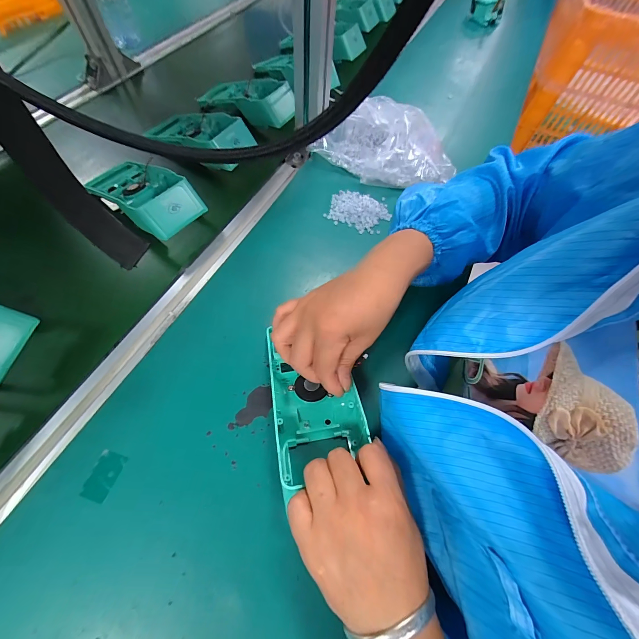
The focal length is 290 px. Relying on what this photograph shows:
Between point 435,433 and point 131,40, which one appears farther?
point 131,40

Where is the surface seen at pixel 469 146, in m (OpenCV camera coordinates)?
(0.427, -0.492, 0.832)

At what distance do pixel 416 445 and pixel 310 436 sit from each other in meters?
0.120

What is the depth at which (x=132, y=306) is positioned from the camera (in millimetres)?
362

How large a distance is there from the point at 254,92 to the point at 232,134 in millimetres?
170

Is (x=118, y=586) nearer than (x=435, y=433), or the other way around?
(x=435, y=433)

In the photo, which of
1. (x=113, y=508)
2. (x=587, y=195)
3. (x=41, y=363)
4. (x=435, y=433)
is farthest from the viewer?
(x=41, y=363)

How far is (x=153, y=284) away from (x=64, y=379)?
0.139 metres

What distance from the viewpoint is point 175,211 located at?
38.0cm

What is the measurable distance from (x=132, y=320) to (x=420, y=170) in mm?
455

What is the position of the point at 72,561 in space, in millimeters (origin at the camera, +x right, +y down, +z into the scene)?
(-204, 199, 241)

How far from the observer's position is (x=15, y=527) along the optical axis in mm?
247

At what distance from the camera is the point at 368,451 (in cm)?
22.5

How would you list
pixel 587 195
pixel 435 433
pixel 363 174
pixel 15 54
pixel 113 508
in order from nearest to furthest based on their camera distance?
pixel 435 433 → pixel 587 195 → pixel 113 508 → pixel 363 174 → pixel 15 54

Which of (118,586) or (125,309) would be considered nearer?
(118,586)

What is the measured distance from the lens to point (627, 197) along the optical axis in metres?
0.199

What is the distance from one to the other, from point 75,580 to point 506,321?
1.285 feet

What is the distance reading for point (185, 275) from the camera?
0.381 meters

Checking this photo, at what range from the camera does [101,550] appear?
245mm

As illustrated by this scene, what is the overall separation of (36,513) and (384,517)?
296 mm

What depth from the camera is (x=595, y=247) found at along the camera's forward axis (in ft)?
0.584

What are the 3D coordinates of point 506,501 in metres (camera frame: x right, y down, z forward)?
(0.106, 0.103, 0.166)

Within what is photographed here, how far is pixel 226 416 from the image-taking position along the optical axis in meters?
0.300
